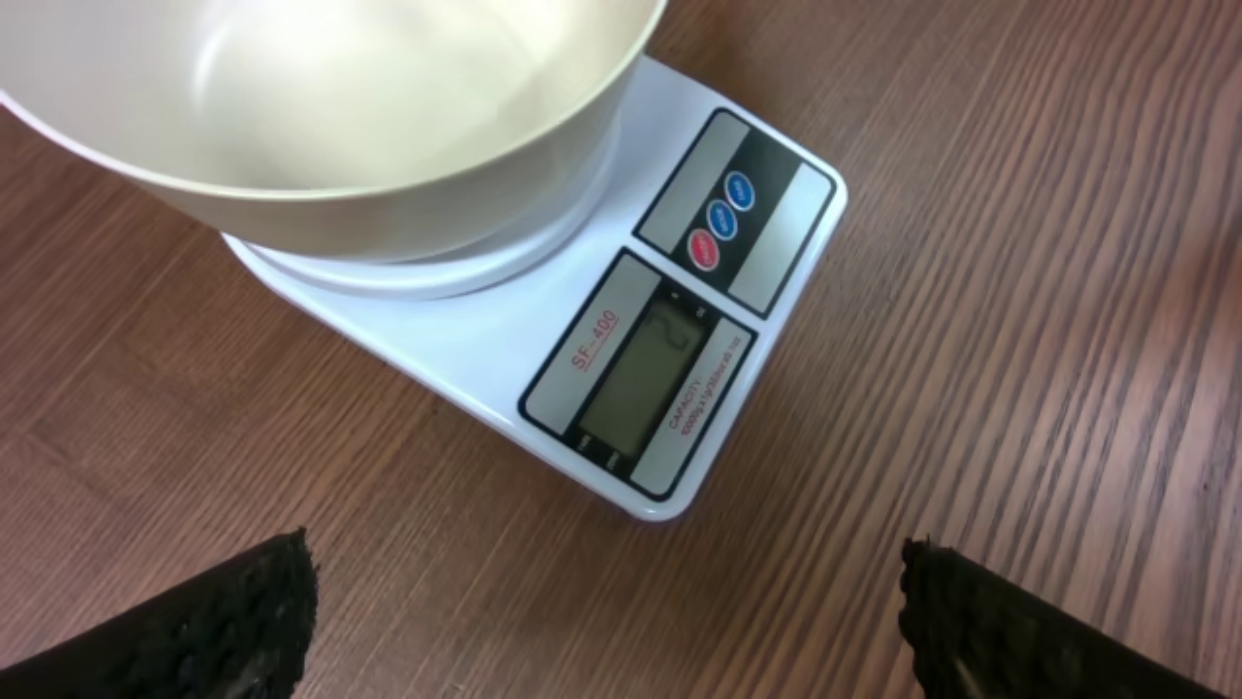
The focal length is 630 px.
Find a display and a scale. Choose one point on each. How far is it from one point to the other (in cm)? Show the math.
Display: at (627, 406), depth ≈ 20.3 cm
Scale: at (592, 327), depth ≈ 20.7 cm
Gap across the image ≈ 2.8 cm
Depth gap = 20.7 - 20.3 = 0.4 cm
Straight-line distance = sqrt(gap across the image^2 + depth gap^2) = sqrt(2.8^2 + 0.4^2) = 2.8 cm
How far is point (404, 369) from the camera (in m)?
0.20
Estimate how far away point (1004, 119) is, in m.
0.28
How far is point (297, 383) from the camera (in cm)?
21.4
